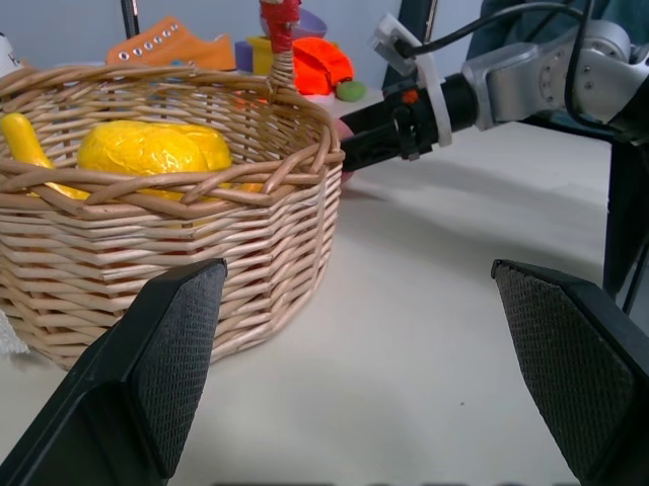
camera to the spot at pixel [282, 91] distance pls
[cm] around 26.8 centimetres
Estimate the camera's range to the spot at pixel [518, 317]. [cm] around 8.9 centimetres
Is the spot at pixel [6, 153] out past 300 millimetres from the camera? no
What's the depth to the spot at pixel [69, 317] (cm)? around 16.6 centimetres
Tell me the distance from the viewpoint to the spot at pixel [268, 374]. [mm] around 196 millimetres
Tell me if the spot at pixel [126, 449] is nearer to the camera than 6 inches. yes
